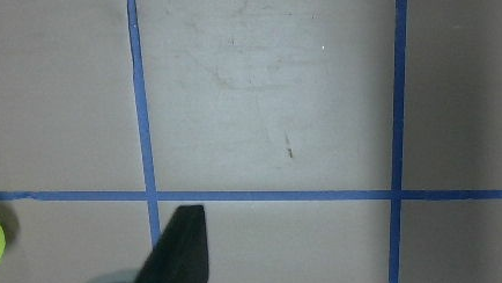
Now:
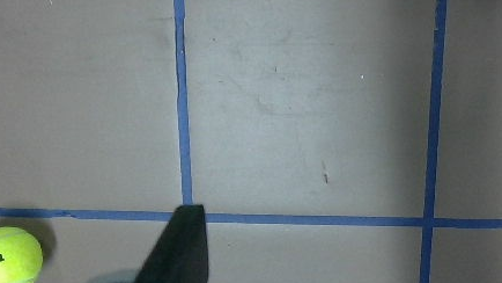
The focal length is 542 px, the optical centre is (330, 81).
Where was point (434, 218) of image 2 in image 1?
[402, 190]
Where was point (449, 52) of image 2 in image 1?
[412, 20]
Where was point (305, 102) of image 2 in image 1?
[266, 75]
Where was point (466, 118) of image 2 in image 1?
[432, 88]
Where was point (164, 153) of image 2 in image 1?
[123, 131]
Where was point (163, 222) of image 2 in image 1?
[127, 201]
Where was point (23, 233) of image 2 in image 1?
out of view
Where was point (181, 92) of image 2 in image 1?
[136, 68]
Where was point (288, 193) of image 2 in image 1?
[252, 169]
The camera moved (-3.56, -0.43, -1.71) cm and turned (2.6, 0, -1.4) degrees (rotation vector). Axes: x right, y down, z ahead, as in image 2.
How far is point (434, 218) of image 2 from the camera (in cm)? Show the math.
In image 1: (402, 190)
Lens distortion: small
Corrected for the turn = (402, 190) rotated by (-2.6, 0, 1.4) degrees = (400, 218)
Parallax in x = 400 − 434 = -34 px
Pixels from centre = 400 − 330 = 70 px
Depth = (focal length × move right − pixels from centre × move ahead) / parallax = (542 × (-3.56) − 70 × (-1.71)) / (-34) = (-1929.52 − (-119.7)) / (-34) = -1809.82 / (-34) = 53.2 cm
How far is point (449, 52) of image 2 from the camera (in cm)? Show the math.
In image 1: (412, 20)
Lens distortion: small
Corrected for the turn = (412, 20) rotated by (-2.6, 0, 1.4) degrees = (413, 47)
Parallax in x = 413 − 449 = -36 px
Pixels from centre = 413 − 330 = 83 px
Depth = (focal length × move right − pixels from centre × move ahead) / parallax = (542 × (-3.56) − 83 × (-1.71)) / (-36) = (-1929.52 − (-141.93)) / (-36) = -1787.59 / (-36) = 49.7 cm
